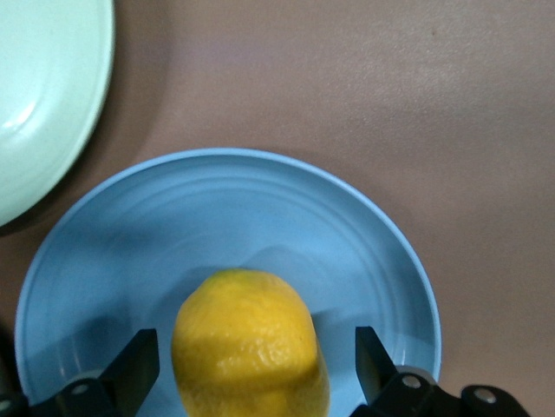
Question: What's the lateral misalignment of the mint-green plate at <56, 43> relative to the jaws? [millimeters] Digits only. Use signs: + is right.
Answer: -86

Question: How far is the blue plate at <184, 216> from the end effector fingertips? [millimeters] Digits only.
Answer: 66

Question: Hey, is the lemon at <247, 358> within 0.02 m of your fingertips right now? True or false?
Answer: False.

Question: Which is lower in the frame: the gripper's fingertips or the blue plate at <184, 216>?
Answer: The gripper's fingertips.

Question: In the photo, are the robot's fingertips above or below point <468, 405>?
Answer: Above.

